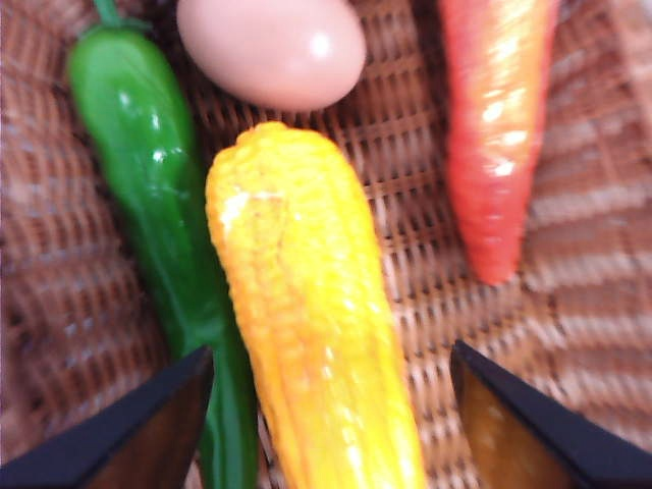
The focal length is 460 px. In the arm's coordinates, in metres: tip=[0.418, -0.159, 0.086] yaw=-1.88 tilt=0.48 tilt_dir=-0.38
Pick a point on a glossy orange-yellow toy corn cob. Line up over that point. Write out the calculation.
Glossy orange-yellow toy corn cob: at (306, 316)
Going straight down, the gripper lands at: (337, 355)
Gap right in the image ≈ -0.009 m
Gap up in the image ≈ 0.011 m
Image right, in the arm's axes = (cos(yaw), sin(yaw)) = (cos(-1.88), sin(-1.88)) = (-0.304, -0.953)
Image up, in the arm's axes = (-sin(yaw), cos(yaw)) = (0.953, -0.304)
Move = gap right · image right + gap up · image up = -0.009 · (-0.304, -0.953) + 0.011 · (0.953, -0.304) = (0.013, 0.005) m
Target = tip + move = (0.418, -0.159) + (0.013, 0.005) = (0.431, -0.154) m
Distance to move = √(0.013² + 0.005²) = 0.014 m
Lined up before moving (within 0.02 m)? 0.014 < 0.02, so yes
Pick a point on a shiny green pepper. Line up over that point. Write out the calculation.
Shiny green pepper: at (153, 204)
Going straight down, the gripper lands at: (337, 355)
Gap right in the image ≈ -0.055 m
Gap up in the image ≈ 0.044 m
Image right, in the arm's axes = (cos(yaw), sin(yaw)) = (cos(-1.88), sin(-1.88)) = (-0.304, -0.953)
Image up, in the arm's axes = (-sin(yaw), cos(yaw)) = (0.953, -0.304)
Move = gap right · image right + gap up · image up = -0.055 · (-0.304, -0.953) + 0.044 · (0.953, -0.304) = (0.059, 0.039) m
Target = tip + move = (0.418, -0.159) + (0.059, 0.039) = (0.477, -0.120) m
Distance to move = √(0.059² + 0.039²) = 0.071 m
Lined up before moving (within 0.02 m)? 0.071 ≥ 0.02, so no
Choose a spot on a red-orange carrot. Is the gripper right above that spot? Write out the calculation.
Red-orange carrot: at (494, 132)
Going straight down, the gripper lands at: (337, 355)
Gap right in the image ≈ 0.051 m
Gap up in the image ≈ 0.068 m
Image right, in the arm's axes = (cos(yaw), sin(yaw)) = (cos(-1.88), sin(-1.88)) = (-0.304, -0.953)
Image up, in the arm's axes = (-sin(yaw), cos(yaw)) = (0.953, -0.304)
Move = gap right · image right + gap up · image up = 0.051 · (-0.304, -0.953) + 0.068 · (0.953, -0.304) = (0.049, -0.069) m
Target = tip + move = (0.418, -0.159) + (0.049, -0.069) = (0.467, -0.228) m
Distance to move = √(0.049² + (-0.069)²) = 0.085 m
Lined up (within 0.02 m)? 0.085 ≥ 0.02, so no
